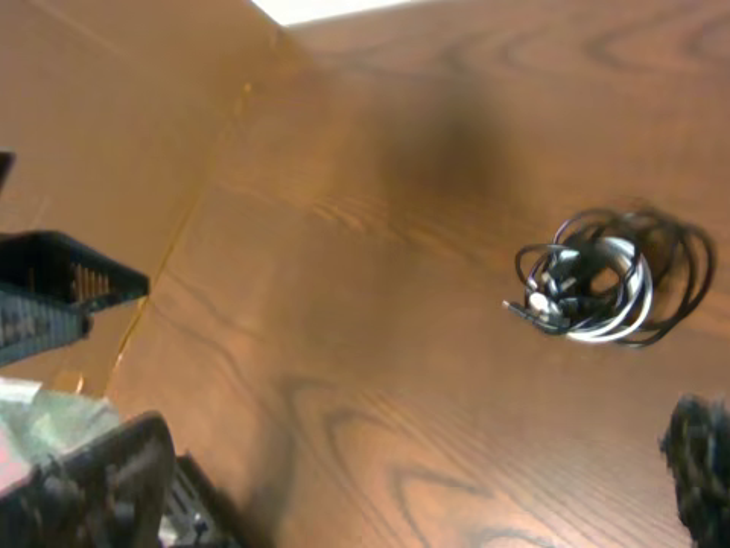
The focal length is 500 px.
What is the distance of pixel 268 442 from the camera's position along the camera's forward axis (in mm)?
616

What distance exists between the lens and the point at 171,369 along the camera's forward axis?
84.0 centimetres

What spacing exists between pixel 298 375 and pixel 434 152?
0.316m

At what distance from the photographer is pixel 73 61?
0.828 metres

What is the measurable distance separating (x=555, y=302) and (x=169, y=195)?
31.63 inches

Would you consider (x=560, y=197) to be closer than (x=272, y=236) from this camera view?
Yes

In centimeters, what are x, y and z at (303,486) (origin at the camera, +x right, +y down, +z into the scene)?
(-6.7, 23.4, 55.2)

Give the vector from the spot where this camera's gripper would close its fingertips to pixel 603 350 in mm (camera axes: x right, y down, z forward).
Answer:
(182, 27, 283)

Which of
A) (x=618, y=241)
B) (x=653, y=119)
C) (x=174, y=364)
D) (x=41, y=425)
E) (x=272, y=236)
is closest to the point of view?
(x=618, y=241)

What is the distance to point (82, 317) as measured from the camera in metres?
0.276

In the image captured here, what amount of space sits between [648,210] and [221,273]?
0.648 metres

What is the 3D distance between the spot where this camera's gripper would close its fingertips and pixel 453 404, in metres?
0.378

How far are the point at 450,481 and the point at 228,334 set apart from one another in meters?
0.437

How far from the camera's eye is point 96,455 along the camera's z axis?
0.269 feet

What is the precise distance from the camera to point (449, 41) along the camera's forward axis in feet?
2.075

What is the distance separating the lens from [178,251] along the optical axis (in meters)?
0.975

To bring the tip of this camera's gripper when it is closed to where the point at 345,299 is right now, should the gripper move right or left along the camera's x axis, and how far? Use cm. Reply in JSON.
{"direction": "left", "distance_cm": 3.0}

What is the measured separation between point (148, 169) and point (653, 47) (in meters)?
0.836

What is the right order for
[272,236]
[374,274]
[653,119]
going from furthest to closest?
[272,236] > [374,274] > [653,119]

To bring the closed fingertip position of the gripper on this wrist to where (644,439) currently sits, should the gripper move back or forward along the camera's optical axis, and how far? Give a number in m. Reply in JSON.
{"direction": "forward", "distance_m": 0.243}

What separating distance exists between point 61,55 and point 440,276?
725 millimetres

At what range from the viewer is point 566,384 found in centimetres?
38.9

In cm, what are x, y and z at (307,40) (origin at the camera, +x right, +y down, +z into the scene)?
(-10.2, -42.5, 90.6)

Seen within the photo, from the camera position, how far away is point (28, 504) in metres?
0.069

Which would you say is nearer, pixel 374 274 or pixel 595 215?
pixel 595 215

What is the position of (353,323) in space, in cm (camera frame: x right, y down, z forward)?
(-1.2, 5.8, 58.1)

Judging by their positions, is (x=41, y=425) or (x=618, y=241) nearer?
(x=618, y=241)
